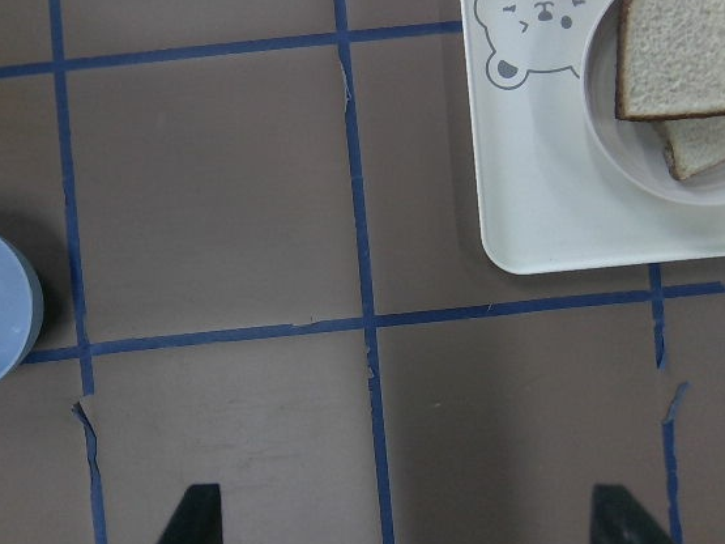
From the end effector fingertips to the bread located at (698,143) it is 45.0 centimetres.
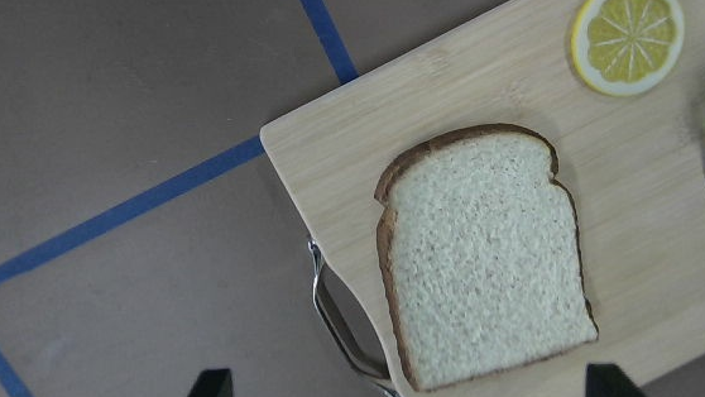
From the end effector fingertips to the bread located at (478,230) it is 15.8 centimetres.
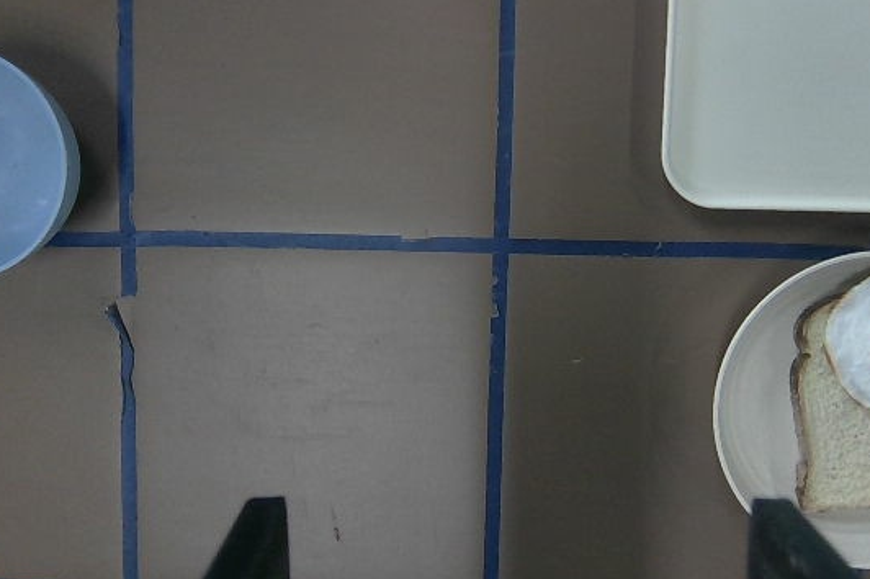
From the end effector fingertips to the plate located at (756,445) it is 37.8 centimetres.
